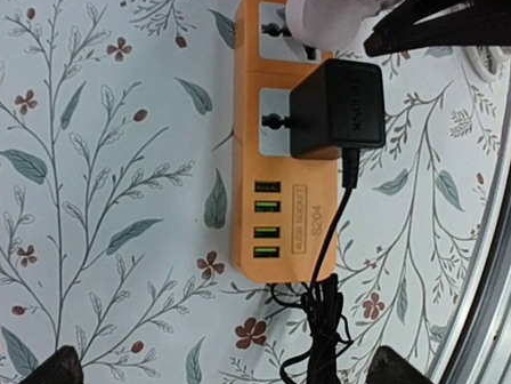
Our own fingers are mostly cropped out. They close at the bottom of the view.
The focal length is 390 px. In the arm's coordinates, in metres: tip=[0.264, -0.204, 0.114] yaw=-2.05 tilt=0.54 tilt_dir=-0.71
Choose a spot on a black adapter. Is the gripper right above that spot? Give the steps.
Black adapter: pixel (338, 103)
Going straight down, the gripper lands at: (198, 287)
Gap right in the image ≈ 0.047 m
Gap up in the image ≈ 0.083 m
Image right, in the arm's axes = (cos(yaw), sin(yaw)) = (cos(-2.05), sin(-2.05)) = (-0.461, -0.887)
Image up, in the arm's axes = (-sin(yaw), cos(yaw)) = (0.887, -0.461)
Move = gap right × image right + gap up × image up = 0.047 × (-0.461, -0.887) + 0.083 × (0.887, -0.461) = (0.052, -0.080) m
Target = tip + move = (0.264, -0.204) + (0.052, -0.080) = (0.316, -0.284) m
Length of the move = √(0.052² + (-0.080)²) = 0.095 m
Lined up (within 0.02 m)? 0.095 ≥ 0.02, so no
